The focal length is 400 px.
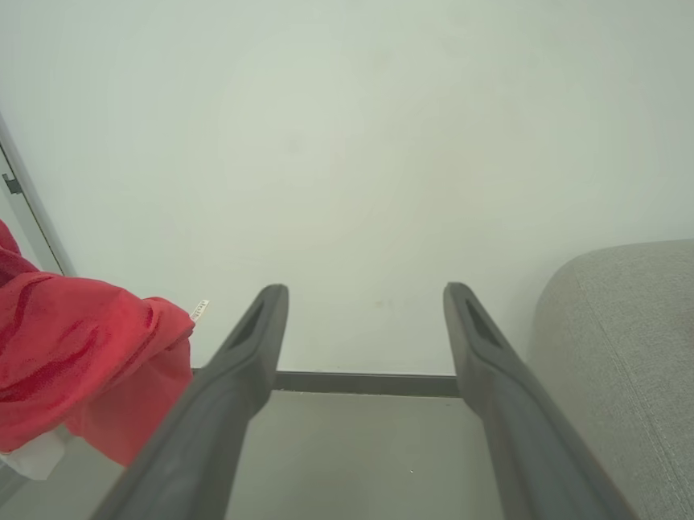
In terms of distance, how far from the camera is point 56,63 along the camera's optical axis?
2.147ft

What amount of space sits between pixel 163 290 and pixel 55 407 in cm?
59.0

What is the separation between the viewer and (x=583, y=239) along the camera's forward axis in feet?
1.79

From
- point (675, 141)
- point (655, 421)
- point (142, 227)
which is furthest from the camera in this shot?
point (142, 227)

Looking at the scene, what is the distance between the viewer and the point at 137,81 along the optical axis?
2.074 ft

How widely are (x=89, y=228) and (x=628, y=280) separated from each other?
0.89m

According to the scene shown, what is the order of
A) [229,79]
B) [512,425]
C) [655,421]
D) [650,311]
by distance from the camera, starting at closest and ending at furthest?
[512,425] < [655,421] < [650,311] < [229,79]

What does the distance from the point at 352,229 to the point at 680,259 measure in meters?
0.43

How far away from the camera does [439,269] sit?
63.1 cm

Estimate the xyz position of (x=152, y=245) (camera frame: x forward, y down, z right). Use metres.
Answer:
(0.768, -0.026, -0.363)

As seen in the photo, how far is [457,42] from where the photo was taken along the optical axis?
1.615 ft

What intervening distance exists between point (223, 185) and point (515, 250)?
476 mm

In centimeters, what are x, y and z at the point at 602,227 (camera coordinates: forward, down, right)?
(53.2, -4.7, 36.3)

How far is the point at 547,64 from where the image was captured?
472mm

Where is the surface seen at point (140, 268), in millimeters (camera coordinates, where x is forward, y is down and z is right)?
(802, 19, -403)

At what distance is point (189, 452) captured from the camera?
2.53 inches

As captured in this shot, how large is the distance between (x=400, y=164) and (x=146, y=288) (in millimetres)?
571

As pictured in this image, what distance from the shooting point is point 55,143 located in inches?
28.54

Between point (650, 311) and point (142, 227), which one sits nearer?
point (650, 311)

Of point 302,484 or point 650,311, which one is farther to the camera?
point 302,484

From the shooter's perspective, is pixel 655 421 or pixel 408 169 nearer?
pixel 655 421

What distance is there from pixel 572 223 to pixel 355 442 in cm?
52.1

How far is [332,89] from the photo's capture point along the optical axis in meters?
0.56
